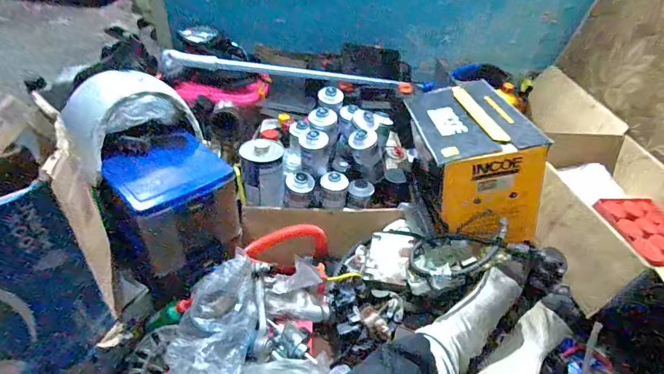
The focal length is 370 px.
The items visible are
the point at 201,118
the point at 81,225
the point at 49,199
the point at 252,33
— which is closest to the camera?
the point at 49,199

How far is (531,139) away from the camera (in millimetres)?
650

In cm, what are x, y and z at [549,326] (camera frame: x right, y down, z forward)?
(36.3, 23.3, 62.1)

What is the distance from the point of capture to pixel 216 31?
113.0cm

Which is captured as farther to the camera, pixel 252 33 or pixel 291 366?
pixel 252 33

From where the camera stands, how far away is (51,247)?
0.458 metres

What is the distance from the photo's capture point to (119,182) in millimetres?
617

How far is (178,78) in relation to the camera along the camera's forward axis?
3.461 ft

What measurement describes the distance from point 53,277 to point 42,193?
0.132 m

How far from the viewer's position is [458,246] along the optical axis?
0.715 metres

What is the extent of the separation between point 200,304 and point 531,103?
118.1 cm

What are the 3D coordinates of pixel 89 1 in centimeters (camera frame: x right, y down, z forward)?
(-138.3, -105.9, 215.3)

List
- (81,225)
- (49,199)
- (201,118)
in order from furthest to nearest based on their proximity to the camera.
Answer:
(201,118) > (81,225) > (49,199)

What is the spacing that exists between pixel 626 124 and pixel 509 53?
0.446m

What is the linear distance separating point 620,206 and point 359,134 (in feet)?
2.071

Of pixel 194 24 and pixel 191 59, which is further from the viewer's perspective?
pixel 194 24

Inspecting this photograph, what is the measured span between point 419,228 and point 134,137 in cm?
59.7

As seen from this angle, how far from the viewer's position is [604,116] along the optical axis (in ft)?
3.495

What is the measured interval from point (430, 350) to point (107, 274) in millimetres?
523

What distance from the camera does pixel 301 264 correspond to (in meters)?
0.786

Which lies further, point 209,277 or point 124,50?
point 124,50

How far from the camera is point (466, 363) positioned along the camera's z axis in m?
0.648

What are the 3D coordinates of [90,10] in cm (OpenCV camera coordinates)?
(-140.4, -102.5, 219.0)
